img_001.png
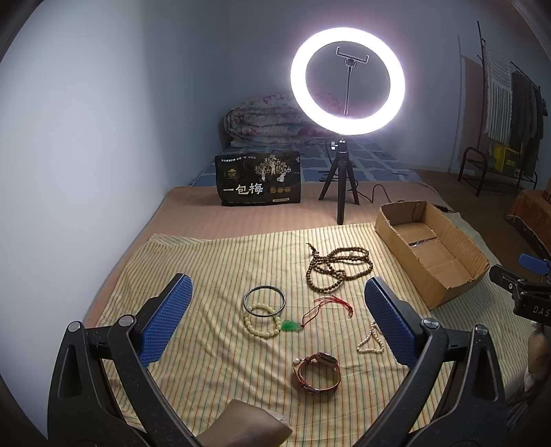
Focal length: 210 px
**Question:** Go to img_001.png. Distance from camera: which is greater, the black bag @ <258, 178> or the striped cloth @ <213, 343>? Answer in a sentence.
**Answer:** Ranking the black bag @ <258, 178> and the striped cloth @ <213, 343> by depth, the farther comes out as the black bag.

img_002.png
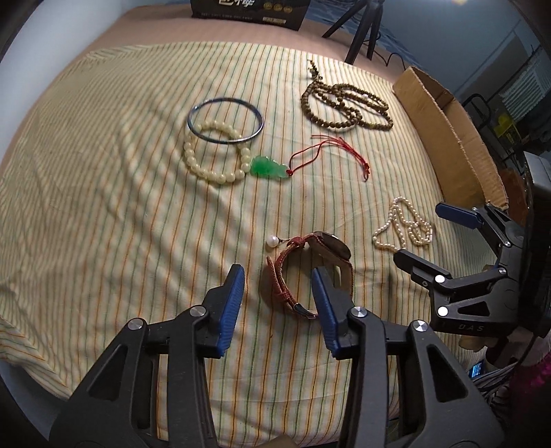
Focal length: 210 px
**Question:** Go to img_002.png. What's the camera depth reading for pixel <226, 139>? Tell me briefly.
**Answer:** The scene depth at pixel <226, 139> is 17.4 centimetres.

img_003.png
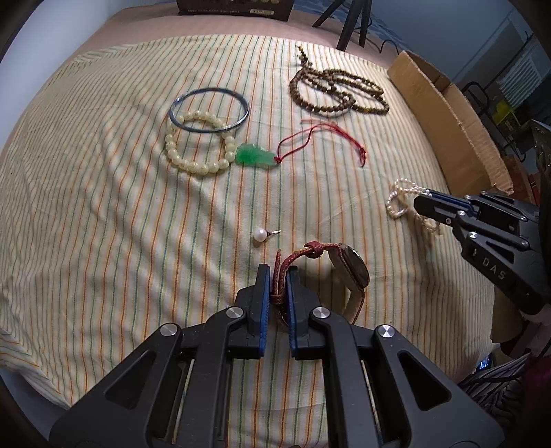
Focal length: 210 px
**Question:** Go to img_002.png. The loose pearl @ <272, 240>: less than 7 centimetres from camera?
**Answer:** No.

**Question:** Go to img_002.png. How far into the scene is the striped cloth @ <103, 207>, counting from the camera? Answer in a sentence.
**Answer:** From the lens, the striped cloth @ <103, 207> is about 13.0 centimetres away.

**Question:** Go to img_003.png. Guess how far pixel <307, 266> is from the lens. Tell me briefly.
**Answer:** Pixel <307, 266> has a depth from the camera of 13.9 centimetres.

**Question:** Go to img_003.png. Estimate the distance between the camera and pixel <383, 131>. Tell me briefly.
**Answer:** Measured from the camera, pixel <383, 131> is 20.4 centimetres away.

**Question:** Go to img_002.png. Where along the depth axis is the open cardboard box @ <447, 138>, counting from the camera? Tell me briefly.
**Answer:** The open cardboard box @ <447, 138> sits 19.5 centimetres from the camera.

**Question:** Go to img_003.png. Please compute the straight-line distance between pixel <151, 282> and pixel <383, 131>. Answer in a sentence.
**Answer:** The direct distance between pixel <151, 282> and pixel <383, 131> works out to 26.1 centimetres.

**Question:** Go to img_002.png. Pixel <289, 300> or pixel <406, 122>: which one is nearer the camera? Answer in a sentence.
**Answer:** Of pixel <289, 300> and pixel <406, 122>, the one in front from the camera's view is pixel <289, 300>.

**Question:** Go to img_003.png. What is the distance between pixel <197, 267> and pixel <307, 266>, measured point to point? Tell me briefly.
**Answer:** distance from pixel <197, 267> to pixel <307, 266> is roughly 7.2 centimetres

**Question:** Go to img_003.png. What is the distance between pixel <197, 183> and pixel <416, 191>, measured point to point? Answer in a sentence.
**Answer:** A straight line from pixel <197, 183> to pixel <416, 191> would be 18.8 centimetres long.

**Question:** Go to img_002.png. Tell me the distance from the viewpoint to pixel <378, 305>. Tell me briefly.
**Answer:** The z-distance from the camera to pixel <378, 305> is 15.5 centimetres.

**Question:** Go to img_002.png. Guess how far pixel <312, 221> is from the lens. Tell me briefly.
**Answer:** Pixel <312, 221> has a depth from the camera of 16.6 centimetres.

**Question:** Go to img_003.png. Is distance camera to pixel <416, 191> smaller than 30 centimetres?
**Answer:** Yes.

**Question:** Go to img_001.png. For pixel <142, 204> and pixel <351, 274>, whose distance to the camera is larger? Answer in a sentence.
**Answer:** Ranking pixel <142, 204> and pixel <351, 274> by depth, the farther comes out as pixel <142, 204>.

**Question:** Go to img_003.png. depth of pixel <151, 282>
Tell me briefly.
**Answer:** Pixel <151, 282> has a depth from the camera of 11.5 centimetres.

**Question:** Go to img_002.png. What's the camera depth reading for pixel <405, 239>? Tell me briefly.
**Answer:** Pixel <405, 239> sits 18.4 centimetres from the camera.

